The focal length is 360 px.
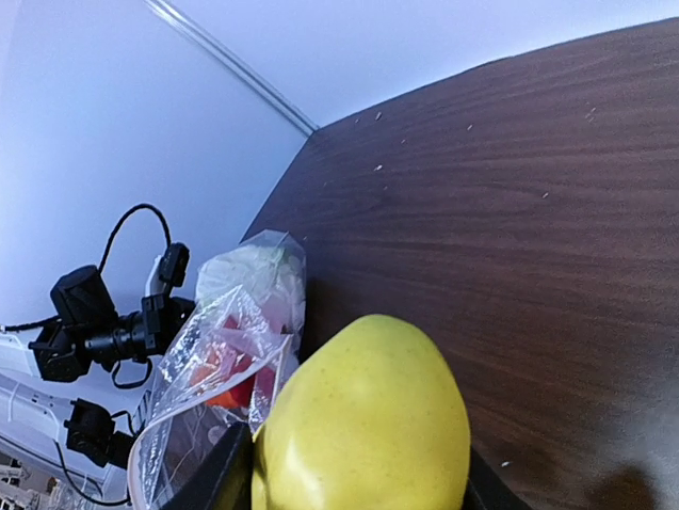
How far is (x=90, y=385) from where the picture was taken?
24.36 inches

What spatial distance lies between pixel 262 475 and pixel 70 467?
89.5cm

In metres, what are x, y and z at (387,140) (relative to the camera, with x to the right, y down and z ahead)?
(0.068, -0.163, 0.494)

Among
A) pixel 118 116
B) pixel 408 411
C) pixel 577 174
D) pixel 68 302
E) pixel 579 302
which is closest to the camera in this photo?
pixel 408 411

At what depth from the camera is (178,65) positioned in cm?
67.9

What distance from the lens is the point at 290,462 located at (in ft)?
0.209

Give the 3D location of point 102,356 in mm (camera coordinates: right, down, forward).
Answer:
(-298, 128, 377)

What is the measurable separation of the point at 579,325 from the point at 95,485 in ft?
3.115

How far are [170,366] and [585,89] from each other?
18.58 inches

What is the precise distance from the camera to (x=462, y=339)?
0.770ft

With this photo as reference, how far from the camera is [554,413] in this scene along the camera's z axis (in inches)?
6.27

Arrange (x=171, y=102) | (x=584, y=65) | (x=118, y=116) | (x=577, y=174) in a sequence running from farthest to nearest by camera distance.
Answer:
(x=171, y=102) → (x=118, y=116) → (x=584, y=65) → (x=577, y=174)

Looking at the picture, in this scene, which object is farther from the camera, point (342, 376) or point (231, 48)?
point (231, 48)

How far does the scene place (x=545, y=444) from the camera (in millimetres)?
153

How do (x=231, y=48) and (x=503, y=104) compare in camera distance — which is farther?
(x=231, y=48)

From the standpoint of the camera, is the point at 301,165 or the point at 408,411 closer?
the point at 408,411

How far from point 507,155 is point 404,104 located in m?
0.275

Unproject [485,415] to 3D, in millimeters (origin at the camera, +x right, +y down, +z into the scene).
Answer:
(87, 96, 190)

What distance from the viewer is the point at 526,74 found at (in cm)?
33.9

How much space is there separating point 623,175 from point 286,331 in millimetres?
310

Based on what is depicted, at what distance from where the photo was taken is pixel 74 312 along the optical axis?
34.6cm

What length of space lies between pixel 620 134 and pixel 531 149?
8.4cm

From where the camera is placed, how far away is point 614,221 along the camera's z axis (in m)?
0.188
